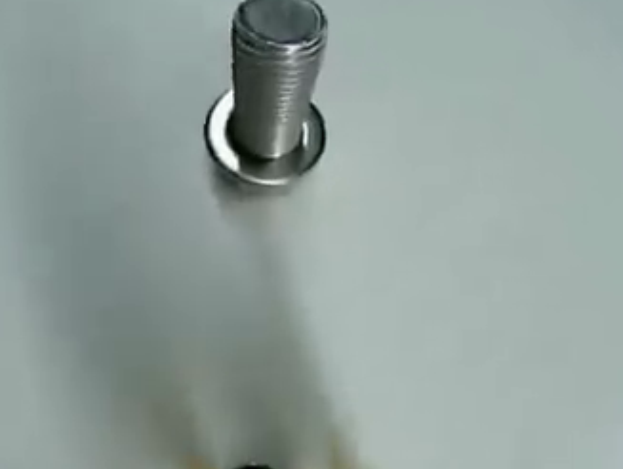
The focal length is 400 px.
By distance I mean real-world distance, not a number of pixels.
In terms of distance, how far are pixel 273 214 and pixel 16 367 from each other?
99mm

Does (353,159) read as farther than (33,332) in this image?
Yes

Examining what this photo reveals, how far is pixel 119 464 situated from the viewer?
10.0 cm

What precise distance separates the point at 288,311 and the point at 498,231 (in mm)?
85

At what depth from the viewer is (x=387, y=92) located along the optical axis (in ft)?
0.486

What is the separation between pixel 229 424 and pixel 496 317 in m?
0.099

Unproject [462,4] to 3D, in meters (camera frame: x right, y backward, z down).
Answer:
(0.082, -0.175, -0.120)

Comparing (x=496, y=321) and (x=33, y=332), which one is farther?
(x=496, y=321)

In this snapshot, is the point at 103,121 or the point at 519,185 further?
the point at 519,185

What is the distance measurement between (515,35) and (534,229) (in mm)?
110

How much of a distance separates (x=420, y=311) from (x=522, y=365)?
0.050m

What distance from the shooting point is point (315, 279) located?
12.5 centimetres

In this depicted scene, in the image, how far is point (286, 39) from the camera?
7.0 centimetres

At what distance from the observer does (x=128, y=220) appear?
0.391ft

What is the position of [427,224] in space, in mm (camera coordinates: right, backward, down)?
(40, -137, -5)

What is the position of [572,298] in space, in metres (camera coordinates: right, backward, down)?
(0.112, -0.144, 0.020)

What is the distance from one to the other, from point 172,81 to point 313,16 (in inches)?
3.21

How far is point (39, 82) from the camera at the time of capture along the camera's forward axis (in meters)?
0.127

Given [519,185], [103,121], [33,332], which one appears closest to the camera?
[33,332]

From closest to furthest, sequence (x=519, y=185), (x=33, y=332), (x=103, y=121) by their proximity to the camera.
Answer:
(x=33, y=332) < (x=103, y=121) < (x=519, y=185)

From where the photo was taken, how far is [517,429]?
0.127m

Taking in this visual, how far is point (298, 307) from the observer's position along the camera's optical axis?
0.122 meters

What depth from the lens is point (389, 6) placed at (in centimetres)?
16.3
